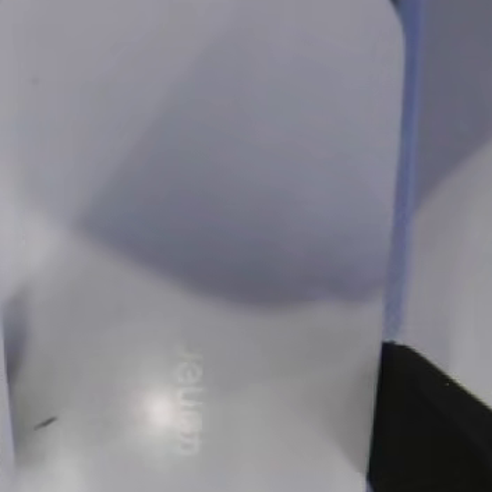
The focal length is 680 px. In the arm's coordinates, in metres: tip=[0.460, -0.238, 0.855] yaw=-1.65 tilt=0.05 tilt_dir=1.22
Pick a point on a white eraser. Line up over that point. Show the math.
White eraser: pixel (190, 243)
Where the gripper would land: (177, 389)
Offset right in the image: about 0.003 m
Offset up in the image: about 0.031 m
Image right, in the arm's axes = (cos(yaw), sin(yaw)) = (cos(-1.65), sin(-1.65)) = (-0.079, -0.997)
Image up, in the arm's axes = (-sin(yaw), cos(yaw)) = (0.997, -0.079)
Move = offset right * image right + offset up * image up = 0.003 * (-0.079, -0.997) + 0.031 * (0.997, -0.079) = (0.031, -0.005) m
New position = tip + move = (0.460, -0.238) + (0.031, -0.005) = (0.491, -0.243) m
Distance to move = sqrt(0.031^2 + (-0.005)^2) = 0.031 m
Lined up already (within 0.02 m)? 0.031 >= 0.02, so no
